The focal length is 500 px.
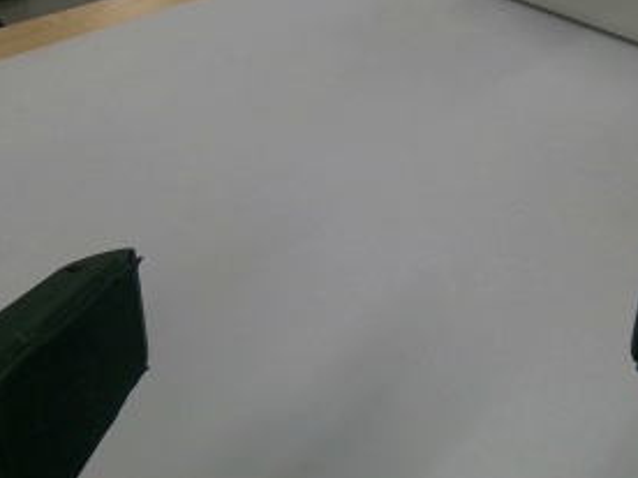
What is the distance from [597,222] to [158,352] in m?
0.21

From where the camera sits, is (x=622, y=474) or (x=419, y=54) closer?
(x=622, y=474)

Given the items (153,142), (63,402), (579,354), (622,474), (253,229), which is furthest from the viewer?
(153,142)

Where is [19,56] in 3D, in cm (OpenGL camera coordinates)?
(-19.8, 12.1, -33.6)

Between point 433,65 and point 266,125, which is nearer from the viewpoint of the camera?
point 266,125

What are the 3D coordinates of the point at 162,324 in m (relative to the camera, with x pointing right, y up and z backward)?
(-0.060, -0.033, -0.197)

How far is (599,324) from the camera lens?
197 millimetres

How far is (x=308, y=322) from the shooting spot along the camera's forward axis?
7.79 inches

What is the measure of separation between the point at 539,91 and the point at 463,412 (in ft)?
0.75

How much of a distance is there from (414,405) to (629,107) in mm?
249

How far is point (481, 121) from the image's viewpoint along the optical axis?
0.29 metres

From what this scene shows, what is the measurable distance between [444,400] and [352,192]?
112 millimetres

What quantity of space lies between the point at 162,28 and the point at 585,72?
0.982ft

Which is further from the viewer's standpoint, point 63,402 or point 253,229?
point 253,229

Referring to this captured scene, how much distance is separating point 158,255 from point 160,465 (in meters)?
0.09

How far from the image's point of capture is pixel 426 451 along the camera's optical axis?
163mm

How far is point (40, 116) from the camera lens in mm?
291

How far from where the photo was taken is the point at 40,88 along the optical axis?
31.0cm

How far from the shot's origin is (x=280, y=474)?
0.16 m

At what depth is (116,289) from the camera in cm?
8.2

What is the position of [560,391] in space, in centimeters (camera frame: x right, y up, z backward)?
(8.7, -5.5, -17.8)

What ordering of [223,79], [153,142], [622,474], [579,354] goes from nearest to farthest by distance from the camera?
[622,474], [579,354], [153,142], [223,79]

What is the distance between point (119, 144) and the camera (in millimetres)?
274
